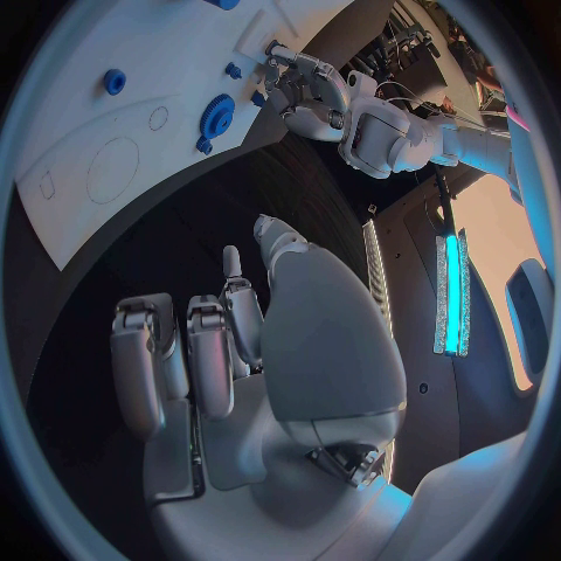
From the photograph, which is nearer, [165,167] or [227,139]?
[165,167]

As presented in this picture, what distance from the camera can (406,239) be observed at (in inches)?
61.35

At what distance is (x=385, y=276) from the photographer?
1.678 meters

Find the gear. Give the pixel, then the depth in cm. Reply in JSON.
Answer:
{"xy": [216, 117], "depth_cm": 17.0}

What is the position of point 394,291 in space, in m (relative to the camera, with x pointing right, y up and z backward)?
(1.326, -0.100, -1.472)

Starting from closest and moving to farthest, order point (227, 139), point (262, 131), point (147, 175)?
point (147, 175) < point (227, 139) < point (262, 131)

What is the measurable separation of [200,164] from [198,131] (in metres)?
0.119

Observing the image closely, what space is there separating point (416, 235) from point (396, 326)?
0.948 m

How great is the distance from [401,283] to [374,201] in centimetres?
133.5

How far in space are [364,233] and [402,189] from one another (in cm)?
87.7

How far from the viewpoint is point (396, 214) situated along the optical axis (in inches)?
72.70

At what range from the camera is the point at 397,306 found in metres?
1.360

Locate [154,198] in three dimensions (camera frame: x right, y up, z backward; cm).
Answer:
(-21.8, 11.9, -22.0)

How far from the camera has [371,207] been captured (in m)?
2.269

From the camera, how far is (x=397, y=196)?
6.195 ft

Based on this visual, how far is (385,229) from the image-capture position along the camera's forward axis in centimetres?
197.7

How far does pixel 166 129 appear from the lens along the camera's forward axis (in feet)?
0.412

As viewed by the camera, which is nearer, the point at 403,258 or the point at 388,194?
the point at 403,258
